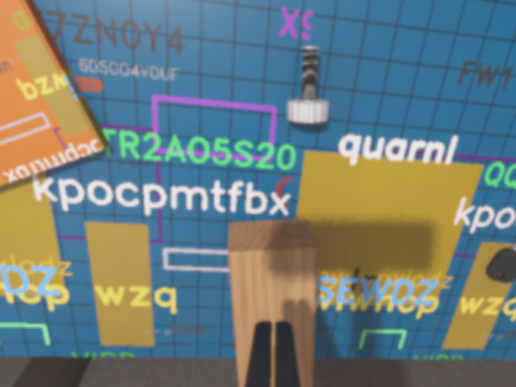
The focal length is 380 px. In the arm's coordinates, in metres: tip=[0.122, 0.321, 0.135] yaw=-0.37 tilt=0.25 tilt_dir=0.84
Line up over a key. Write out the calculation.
Key: pixel (513, 256)
Where the gripper would land: (264, 253)
Offset right in the image ≈ 0.158 m
Offset up in the image ≈ -0.026 m
Image right, in the arm's axes = (cos(yaw), sin(yaw)) = (cos(-0.37), sin(-0.37)) = (0.932, -0.362)
Image up, in the arm's axes = (-sin(yaw), cos(yaw)) = (0.362, 0.932)
Move = offset right × image right + offset up × image up = 0.158 × (0.932, -0.362) + (-0.026) × (0.362, 0.932) = (0.138, -0.081) m
Target = tip + move = (0.122, 0.321) + (0.138, -0.081) = (0.260, 0.240) m
Distance to move = √(0.138² + (-0.081)²) = 0.160 m
Lined up to begin with (within 0.02 m)? 0.160 ≥ 0.02, so no
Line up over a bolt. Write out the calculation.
Bolt: pixel (307, 102)
Where the gripper would land: (264, 253)
Offset right in the image ≈ 0.021 m
Offset up in the image ≈ 0.066 m
Image right, in the arm's axes = (cos(yaw), sin(yaw)) = (cos(-0.37), sin(-0.37)) = (0.932, -0.362)
Image up, in the arm's axes = (-sin(yaw), cos(yaw)) = (0.362, 0.932)
Move = offset right × image right + offset up × image up = 0.021 × (0.932, -0.362) + 0.066 × (0.362, 0.932) = (0.043, 0.054) m
Target = tip + move = (0.122, 0.321) + (0.043, 0.054) = (0.165, 0.375) m
Distance to move = √(0.043² + 0.054²) = 0.069 m
Lined up to begin with (within 0.02 m)? 0.069 ≥ 0.02, so no
